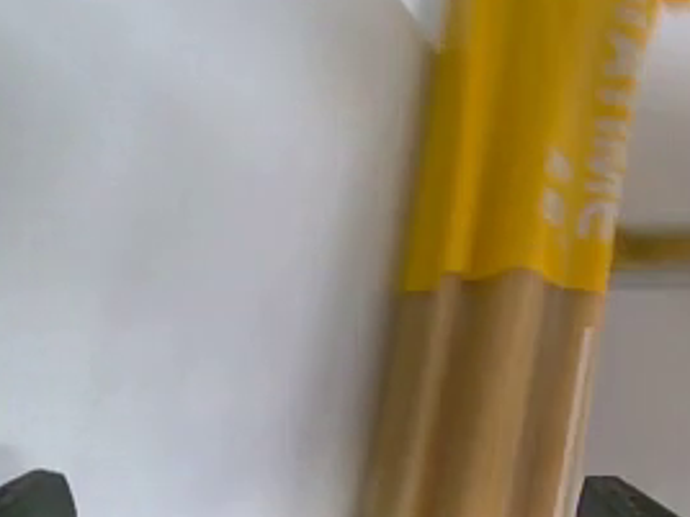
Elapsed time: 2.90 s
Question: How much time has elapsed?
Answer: 2.90 seconds have elapsed.

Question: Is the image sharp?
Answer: No, it's blurry.

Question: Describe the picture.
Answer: A blurry close-up shows a tan and yellow wrapped item with white lettering beside a pale, plain surface, with two dark gripper tips at the bottom edges.

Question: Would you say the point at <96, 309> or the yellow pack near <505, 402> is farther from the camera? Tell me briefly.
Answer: That's the yellow pack near <505, 402>.

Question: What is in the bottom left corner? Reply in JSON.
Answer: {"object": "dark gripper fingertip"}

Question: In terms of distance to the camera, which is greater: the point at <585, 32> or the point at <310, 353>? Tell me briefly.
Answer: That would be the point at <585, 32>.

